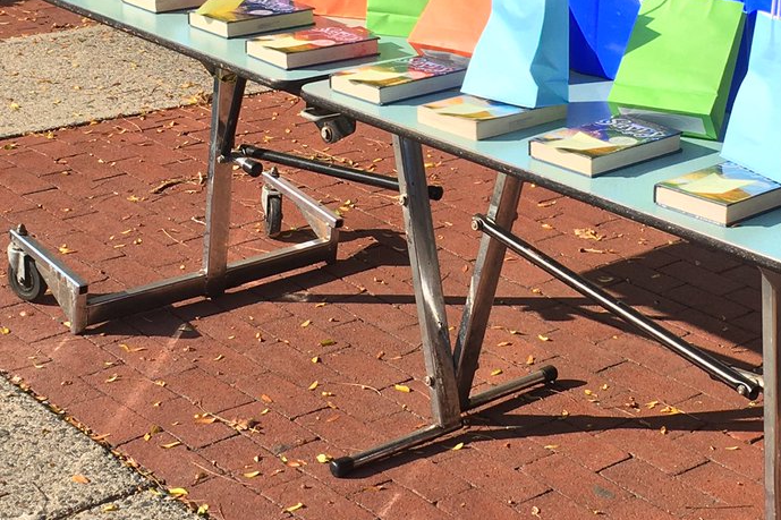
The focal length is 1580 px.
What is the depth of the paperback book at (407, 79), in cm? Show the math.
Edge pixels: (331, 88), (467, 62)
Real size ≈ 28.4 cm
Size in pixels = √((467 − 331)² + (88 − 62)²) = 138 px
Depth = focal length × real size / size in pixels = 1580 × 28.4 / 138 = 325.2 cm
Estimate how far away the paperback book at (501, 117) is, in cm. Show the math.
Edge pixels: (419, 106), (560, 120)
Real size ≈ 27.2 cm
Size in pixels = √((560 − 419)² + (120 − 106)²) = 142 px
Depth = focal length × real size / size in pixels = 1580 × 27.2 / 142 = 302.6 cm
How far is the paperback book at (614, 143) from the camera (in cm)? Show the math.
Edge pixels: (538, 161), (676, 131)
Real size ≈ 25.8 cm
Size in pixels = √((676 − 538)² + (161 − 131)²) = 141 px
Depth = focal length × real size / size in pixels = 1580 × 25.8 / 141 = 289.1 cm
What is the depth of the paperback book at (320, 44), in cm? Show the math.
Edge pixels: (248, 56), (375, 36)
Real size ≈ 27.7 cm
Size in pixels = √((375 − 248)² + (56 − 36)²) = 129 px
Depth = focal length × real size / size in pixels = 1580 × 27.7 / 129 = 339.3 cm
